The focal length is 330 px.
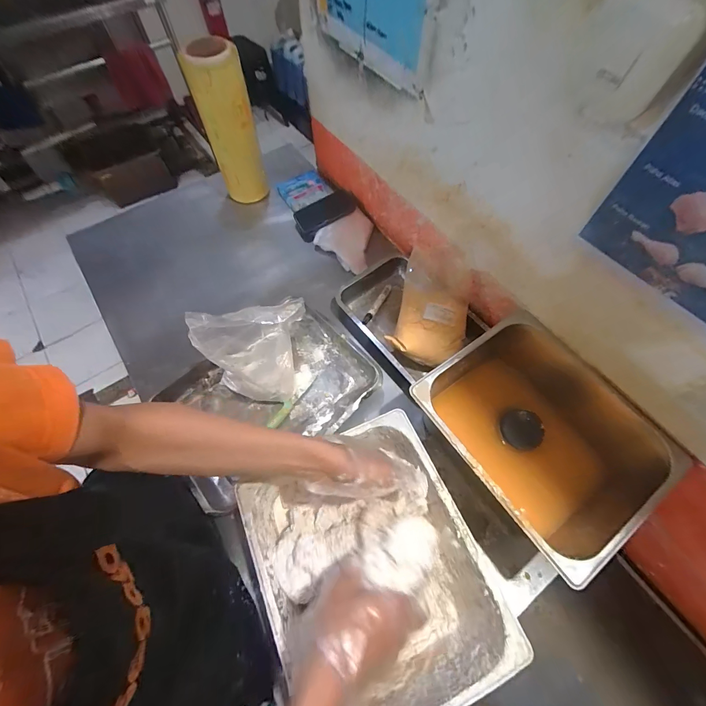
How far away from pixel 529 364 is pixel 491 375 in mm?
65

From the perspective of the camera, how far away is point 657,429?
49.6 cm

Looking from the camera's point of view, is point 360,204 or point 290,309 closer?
point 290,309

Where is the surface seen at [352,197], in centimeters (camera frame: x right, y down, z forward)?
(-0.2, -38.3, 81.8)

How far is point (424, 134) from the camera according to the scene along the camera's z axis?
21.87 inches

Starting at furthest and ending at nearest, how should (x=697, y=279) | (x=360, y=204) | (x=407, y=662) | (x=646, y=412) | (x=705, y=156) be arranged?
(x=360, y=204)
(x=646, y=412)
(x=407, y=662)
(x=697, y=279)
(x=705, y=156)

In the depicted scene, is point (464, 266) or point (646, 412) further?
point (464, 266)

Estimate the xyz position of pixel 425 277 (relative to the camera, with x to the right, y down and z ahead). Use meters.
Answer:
(0.154, -0.162, 0.709)

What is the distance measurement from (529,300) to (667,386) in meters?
0.219

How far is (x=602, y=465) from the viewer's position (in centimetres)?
53.1

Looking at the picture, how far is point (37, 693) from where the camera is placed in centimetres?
17.6

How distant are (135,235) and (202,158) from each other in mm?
1496

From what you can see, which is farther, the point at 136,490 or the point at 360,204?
the point at 360,204

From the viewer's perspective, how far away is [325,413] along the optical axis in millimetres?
636

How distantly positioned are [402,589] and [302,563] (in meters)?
0.131

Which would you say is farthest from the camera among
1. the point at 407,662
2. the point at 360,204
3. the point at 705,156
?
the point at 360,204

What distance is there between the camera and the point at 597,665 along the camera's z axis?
68.1 centimetres

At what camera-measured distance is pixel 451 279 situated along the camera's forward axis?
67.9cm

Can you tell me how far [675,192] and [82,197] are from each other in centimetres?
248.1

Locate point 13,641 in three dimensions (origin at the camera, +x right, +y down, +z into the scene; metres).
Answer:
(-0.181, 0.154, 0.178)

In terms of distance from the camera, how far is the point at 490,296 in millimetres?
639

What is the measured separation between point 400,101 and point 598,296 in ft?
1.484

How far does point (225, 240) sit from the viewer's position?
2.762ft
